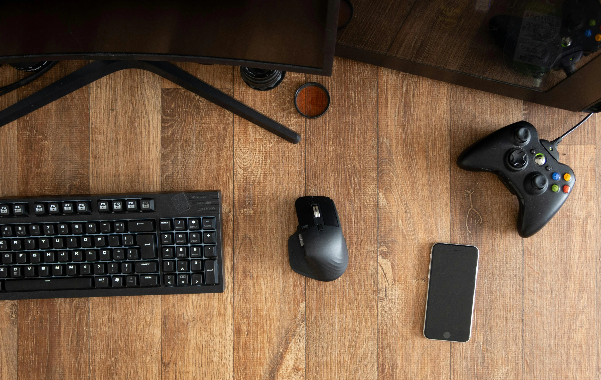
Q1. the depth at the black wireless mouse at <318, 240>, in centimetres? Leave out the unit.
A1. 73.8

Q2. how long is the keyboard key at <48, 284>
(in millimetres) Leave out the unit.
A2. 121

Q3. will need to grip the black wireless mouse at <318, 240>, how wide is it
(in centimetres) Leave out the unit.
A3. 7.8

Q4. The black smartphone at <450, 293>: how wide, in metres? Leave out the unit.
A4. 0.068

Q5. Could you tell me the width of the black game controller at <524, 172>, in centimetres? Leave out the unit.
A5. 14.5

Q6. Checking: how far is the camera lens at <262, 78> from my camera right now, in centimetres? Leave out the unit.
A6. 75.8

